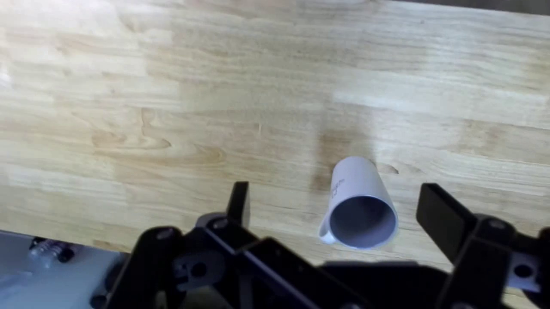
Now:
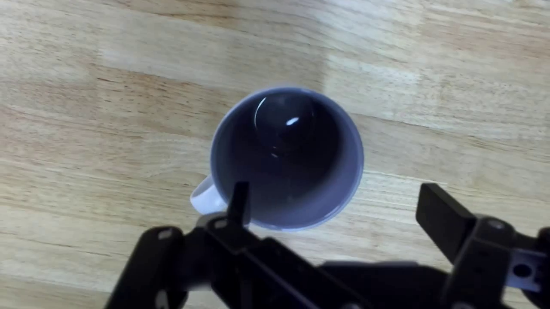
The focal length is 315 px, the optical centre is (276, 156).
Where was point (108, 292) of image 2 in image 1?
[312, 237]
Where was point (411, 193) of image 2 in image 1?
[534, 173]
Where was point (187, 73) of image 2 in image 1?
[385, 103]
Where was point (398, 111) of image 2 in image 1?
[530, 120]
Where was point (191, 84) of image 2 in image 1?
[387, 109]
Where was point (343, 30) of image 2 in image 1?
[496, 72]
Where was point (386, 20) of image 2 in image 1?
[528, 64]
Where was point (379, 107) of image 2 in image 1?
[516, 119]
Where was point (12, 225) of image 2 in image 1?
[259, 196]
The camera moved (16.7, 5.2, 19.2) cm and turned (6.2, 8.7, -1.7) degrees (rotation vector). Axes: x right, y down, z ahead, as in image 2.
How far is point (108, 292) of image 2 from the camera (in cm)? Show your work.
In image 1: (312, 237)
Lens distortion: small
Without the rotation = (312, 237) rotated by (-6.2, -8.7, 1.7) degrees = (261, 274)
Shift in x = 261 - 108 = 153 px
Pixels from centre = 261 - 276 = -15 px
Depth = (focal length * move right - pixels from centre * move ahead) / shift = (315 * 16.7 - (-15) * 19.2) / 153 = (5260.5 - (-288)) / 153 = 5548.5 / 153 = 36.3 cm
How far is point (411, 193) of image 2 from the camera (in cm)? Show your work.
In image 1: (534, 173)
Lens distortion: small
Without the rotation = (534, 173) rotated by (-6.2, -8.7, 1.7) degrees = (464, 210)
Shift in x = 464 - 411 = 53 px
Pixels from centre = 464 - 276 = 188 px
Depth = (focal length * move right - pixels from centre * move ahead) / shift = (315 * 16.7 - 188 * 19.2) / 53 = (5260.5 - 3609.6) / 53 = 1650.9 / 53 = 31.1 cm
